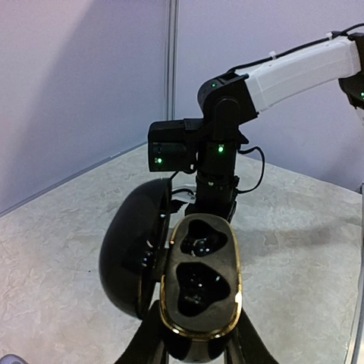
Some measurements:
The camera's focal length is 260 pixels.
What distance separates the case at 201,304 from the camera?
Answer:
about 6 centimetres
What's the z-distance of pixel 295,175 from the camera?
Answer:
about 70 centimetres
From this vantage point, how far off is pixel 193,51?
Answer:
about 83 centimetres
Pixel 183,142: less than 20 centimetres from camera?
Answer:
no
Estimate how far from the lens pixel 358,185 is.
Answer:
about 68 centimetres
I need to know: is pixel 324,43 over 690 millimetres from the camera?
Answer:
no
